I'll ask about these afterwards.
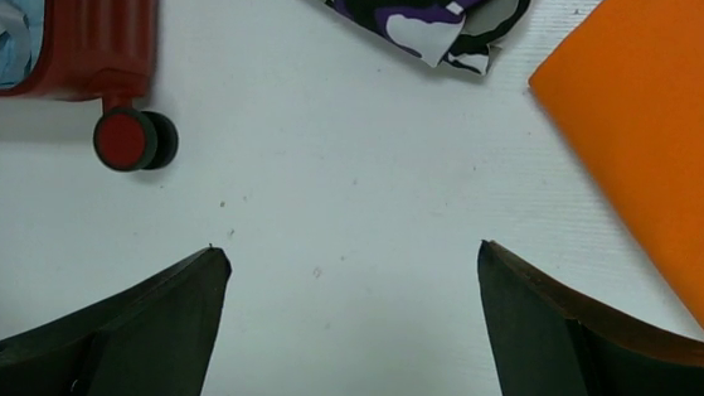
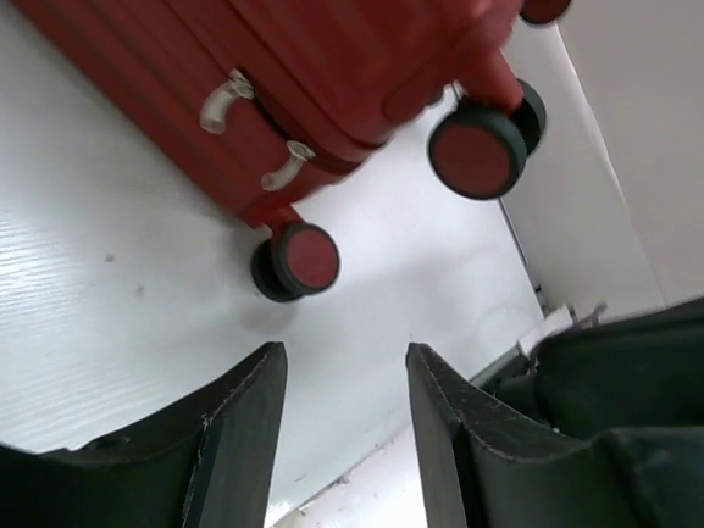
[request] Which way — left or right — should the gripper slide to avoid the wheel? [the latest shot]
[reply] Left
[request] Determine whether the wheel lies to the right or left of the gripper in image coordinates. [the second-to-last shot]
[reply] Left
